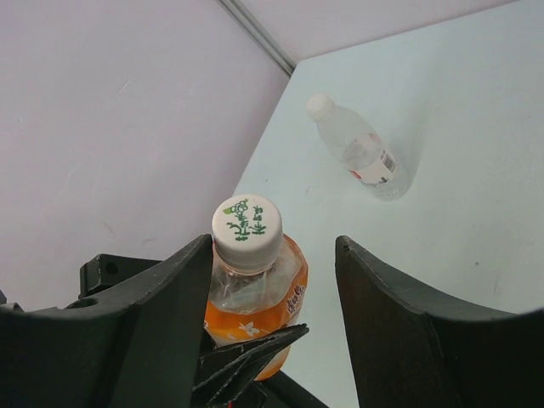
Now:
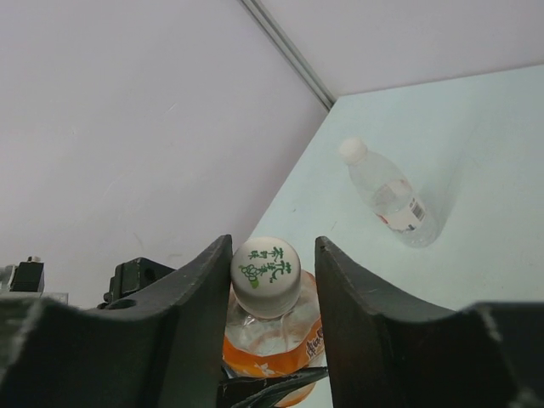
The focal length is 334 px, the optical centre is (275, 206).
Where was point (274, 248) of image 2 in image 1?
moved
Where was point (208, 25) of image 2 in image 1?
out of view
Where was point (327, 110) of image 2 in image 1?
[288, 76]
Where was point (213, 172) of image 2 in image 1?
[179, 151]
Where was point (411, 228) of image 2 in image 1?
[384, 180]
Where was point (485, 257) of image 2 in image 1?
[456, 200]
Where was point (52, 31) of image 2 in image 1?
out of view
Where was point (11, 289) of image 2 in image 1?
moved
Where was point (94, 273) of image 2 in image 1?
[66, 268]
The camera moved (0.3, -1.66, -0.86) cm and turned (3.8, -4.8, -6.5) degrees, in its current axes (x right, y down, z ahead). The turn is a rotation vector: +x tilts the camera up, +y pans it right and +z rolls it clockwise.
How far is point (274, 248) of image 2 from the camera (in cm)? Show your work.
Match in image 1: it moved, so can't triangulate
Depth by eye ≈ 13.6 cm
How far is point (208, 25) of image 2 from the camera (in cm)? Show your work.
Match in image 1: out of view, so can't triangulate
Depth by eye ≈ 77.9 cm
